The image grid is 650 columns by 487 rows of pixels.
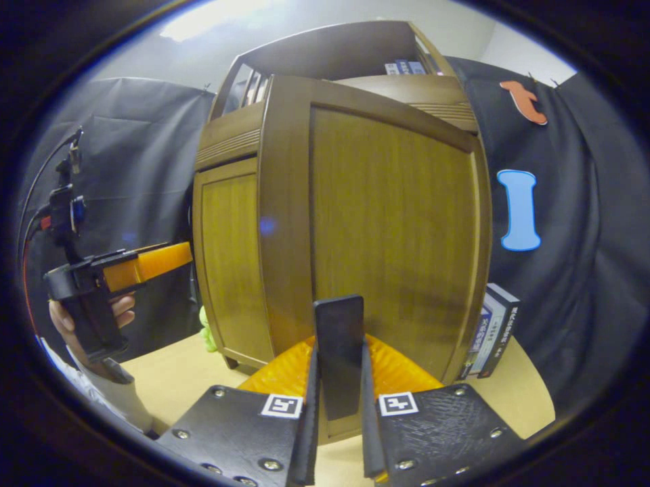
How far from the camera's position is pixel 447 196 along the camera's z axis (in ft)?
0.553

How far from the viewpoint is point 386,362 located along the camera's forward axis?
100 millimetres

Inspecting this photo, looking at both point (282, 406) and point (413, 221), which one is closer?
point (282, 406)

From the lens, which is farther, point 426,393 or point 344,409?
point 344,409

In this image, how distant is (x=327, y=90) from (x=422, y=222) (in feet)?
0.471

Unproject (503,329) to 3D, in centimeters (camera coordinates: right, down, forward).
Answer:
(24.4, 13.5, 20.2)

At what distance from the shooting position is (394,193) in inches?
6.10

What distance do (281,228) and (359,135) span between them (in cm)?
9.7

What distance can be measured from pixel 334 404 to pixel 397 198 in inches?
7.27

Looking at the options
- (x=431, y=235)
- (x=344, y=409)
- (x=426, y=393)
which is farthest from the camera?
(x=431, y=235)

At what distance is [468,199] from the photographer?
173 millimetres

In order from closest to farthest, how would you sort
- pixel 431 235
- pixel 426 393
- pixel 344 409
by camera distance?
pixel 426 393
pixel 344 409
pixel 431 235

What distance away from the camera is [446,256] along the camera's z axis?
0.172 m

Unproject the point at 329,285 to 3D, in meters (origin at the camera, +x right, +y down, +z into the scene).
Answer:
(0.003, 0.033, 0.148)

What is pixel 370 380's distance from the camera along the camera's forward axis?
3.19 inches

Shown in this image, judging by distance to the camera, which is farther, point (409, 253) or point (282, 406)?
point (409, 253)

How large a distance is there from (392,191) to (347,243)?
0.187 ft

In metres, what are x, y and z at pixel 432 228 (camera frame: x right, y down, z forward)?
(0.090, -0.014, 0.167)

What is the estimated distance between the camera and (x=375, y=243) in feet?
0.506

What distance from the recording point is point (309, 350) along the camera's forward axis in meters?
0.121

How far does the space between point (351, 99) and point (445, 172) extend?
110 millimetres

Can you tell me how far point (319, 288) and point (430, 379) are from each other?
0.096 m

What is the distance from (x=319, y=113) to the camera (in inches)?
5.18
